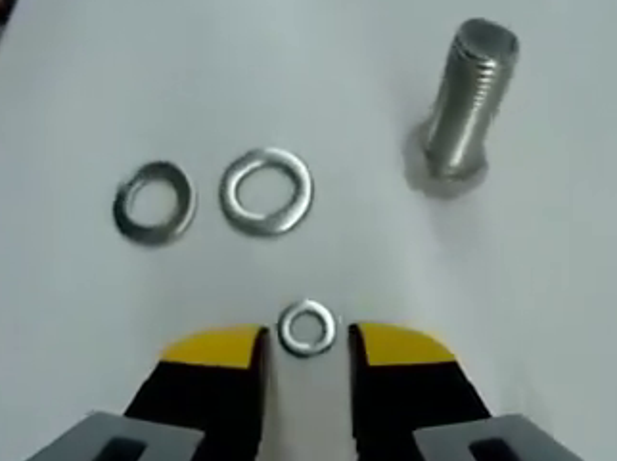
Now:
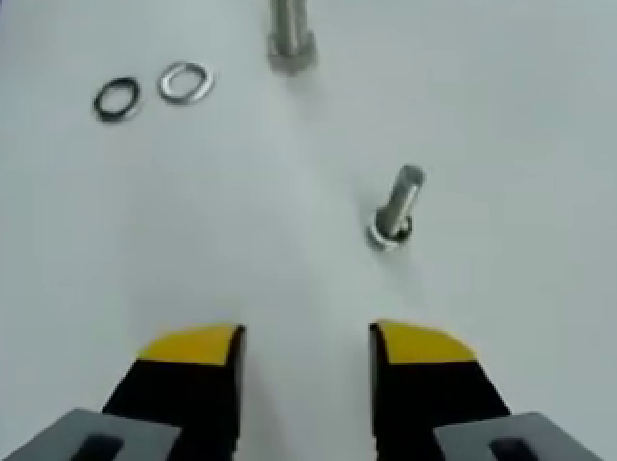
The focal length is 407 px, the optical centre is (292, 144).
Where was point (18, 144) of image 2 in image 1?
[5, 223]
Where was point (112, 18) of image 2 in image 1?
[152, 36]
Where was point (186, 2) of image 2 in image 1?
[264, 25]
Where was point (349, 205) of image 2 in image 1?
hidden
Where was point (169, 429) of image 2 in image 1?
on the gripper
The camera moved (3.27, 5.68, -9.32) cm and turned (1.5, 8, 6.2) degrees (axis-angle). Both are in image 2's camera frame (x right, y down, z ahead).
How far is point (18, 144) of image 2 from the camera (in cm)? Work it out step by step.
In image 1: (5, 223)
Lens distortion: too large to triangulate
Depth ≈ 22.6 cm
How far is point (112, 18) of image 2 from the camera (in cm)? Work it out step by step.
In image 1: (152, 36)
Lens distortion: too large to triangulate
Depth ≈ 28.8 cm
